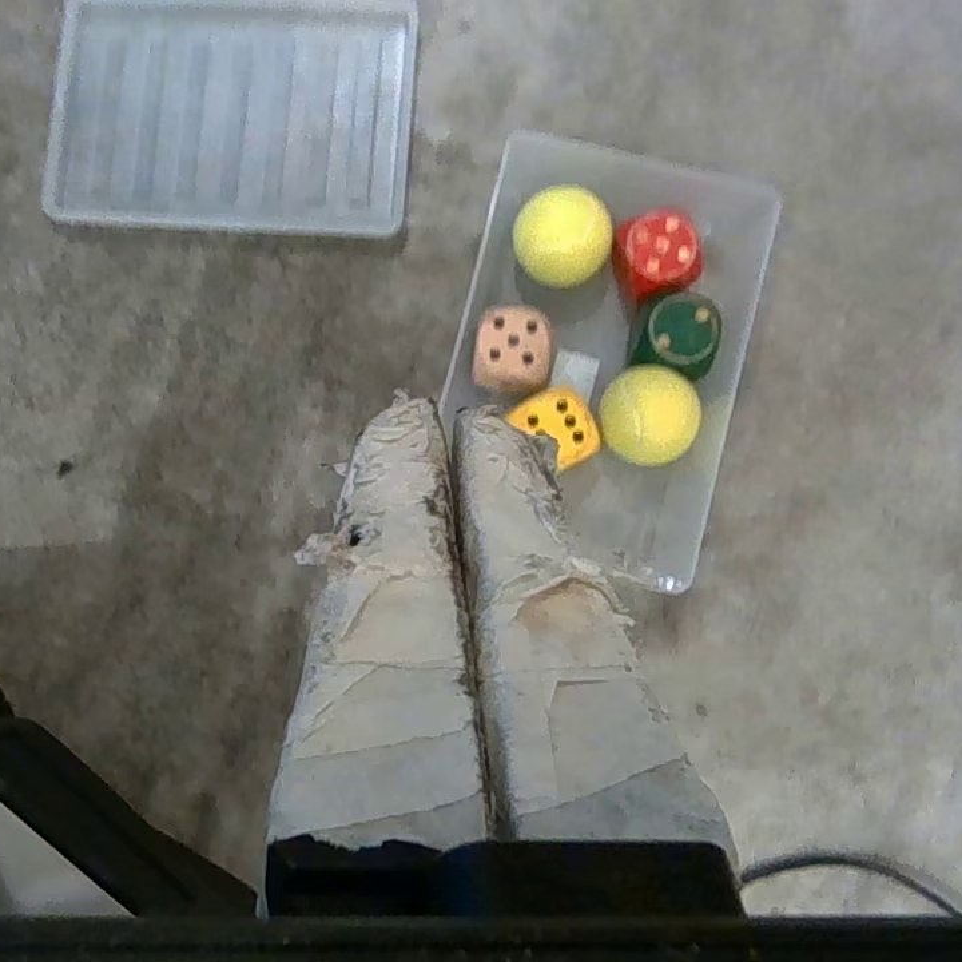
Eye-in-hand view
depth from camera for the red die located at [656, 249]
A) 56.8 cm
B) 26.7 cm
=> A
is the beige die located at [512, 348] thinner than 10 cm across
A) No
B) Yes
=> B
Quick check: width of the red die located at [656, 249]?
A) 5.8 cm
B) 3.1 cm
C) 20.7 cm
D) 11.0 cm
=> A
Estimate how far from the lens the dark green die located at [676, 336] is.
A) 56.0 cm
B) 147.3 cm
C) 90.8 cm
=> A
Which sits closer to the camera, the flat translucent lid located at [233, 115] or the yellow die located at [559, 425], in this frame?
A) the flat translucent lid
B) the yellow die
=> B
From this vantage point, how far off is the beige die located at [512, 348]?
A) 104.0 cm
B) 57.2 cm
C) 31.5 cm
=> B
